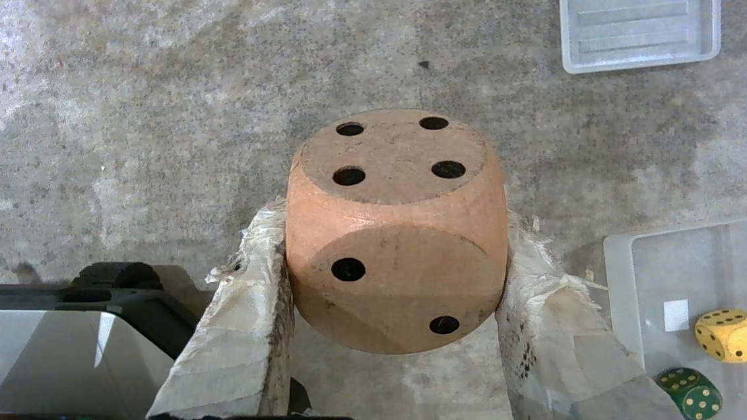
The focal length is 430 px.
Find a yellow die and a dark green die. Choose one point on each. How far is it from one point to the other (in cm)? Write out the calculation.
Yellow die: at (729, 335), depth ≈ 51.6 cm
Dark green die: at (691, 394), depth ≈ 52.8 cm
Gap across the image ≈ 8.5 cm
Depth gap = 52.8 − 51.6 = 1.2 cm
Straight-line distance = √(gap across the image² + depth gap²) = √(8.5² + 1.2²) = 8.6 cm
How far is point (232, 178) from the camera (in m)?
0.582
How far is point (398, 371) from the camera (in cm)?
60.4
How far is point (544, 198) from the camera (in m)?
0.558
